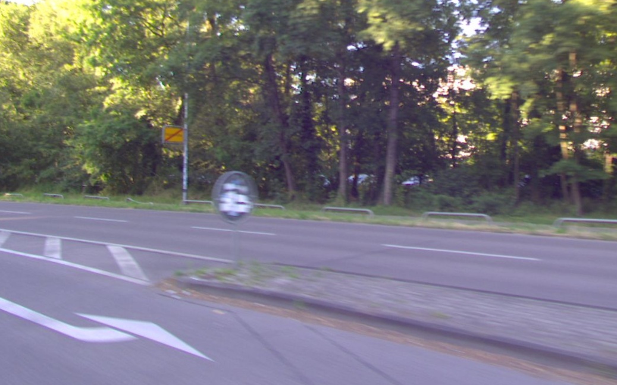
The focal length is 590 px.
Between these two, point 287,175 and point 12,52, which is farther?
point 12,52

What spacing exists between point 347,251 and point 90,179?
2621 cm

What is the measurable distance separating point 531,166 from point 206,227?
62.7 feet

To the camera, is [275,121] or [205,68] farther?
[275,121]

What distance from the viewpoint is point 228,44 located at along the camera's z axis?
2101 cm

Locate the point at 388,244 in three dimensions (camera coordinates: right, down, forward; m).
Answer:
(1.58, 0.98, 11.59)

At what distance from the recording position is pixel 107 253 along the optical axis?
11224mm

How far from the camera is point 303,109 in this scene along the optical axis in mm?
25253

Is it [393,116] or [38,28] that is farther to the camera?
[38,28]

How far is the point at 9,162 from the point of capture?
40031 millimetres

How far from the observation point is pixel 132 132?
29712mm

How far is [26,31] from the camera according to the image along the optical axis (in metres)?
49.4

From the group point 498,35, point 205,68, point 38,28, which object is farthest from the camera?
point 38,28

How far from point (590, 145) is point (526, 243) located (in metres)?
6.28

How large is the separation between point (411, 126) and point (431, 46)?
4591 mm

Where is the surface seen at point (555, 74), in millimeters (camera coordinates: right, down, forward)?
(5860, -2713, 13422)

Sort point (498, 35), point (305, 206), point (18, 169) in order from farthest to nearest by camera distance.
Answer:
point (18, 169)
point (305, 206)
point (498, 35)

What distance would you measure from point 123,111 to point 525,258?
2421cm

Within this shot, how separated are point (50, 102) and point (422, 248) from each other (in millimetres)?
35011

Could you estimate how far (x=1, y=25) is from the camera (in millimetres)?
47648

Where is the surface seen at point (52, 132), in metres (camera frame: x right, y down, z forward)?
(-17.79, -4.17, 43.70)

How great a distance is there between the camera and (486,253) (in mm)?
10007

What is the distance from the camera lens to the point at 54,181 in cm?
3893
